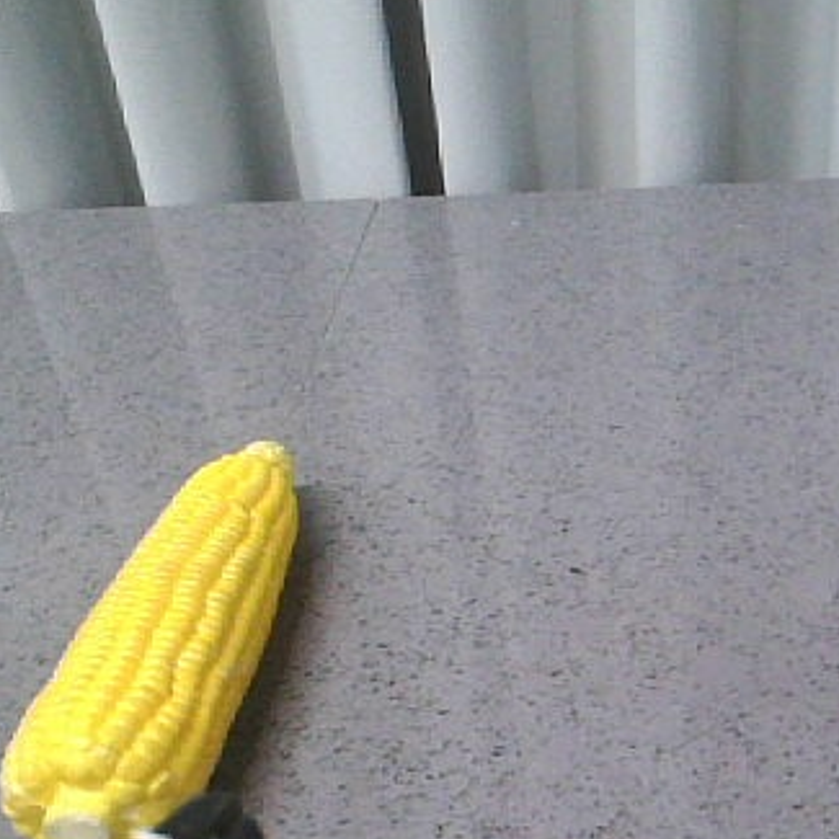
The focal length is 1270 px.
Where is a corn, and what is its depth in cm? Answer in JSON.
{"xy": [117, 739], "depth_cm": 31.8}
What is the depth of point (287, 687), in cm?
39.5
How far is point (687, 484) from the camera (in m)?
0.478
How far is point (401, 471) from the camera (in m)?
0.496
